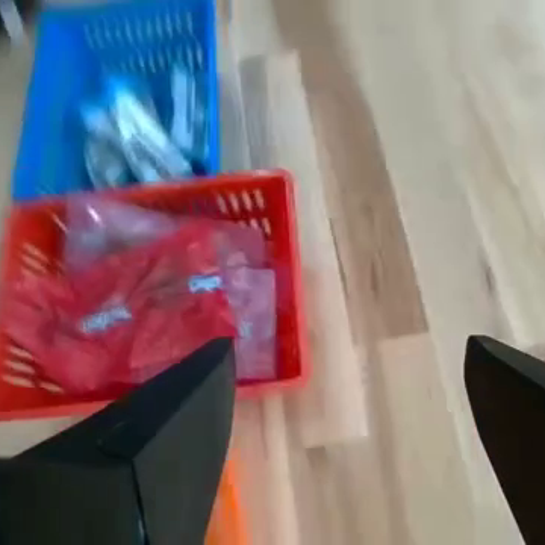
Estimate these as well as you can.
### remaining TCP advance to the blue basket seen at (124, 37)?
(a) 57.0cm
(b) 28.3cm
b

### I need to center on the blue basket. Shift left or right?
(a) right
(b) left
b

### How much up-down offset separates the blue basket from the TCP's approach line in the tool frame?
(a) 9.1cm down
(b) 9.1cm up
b

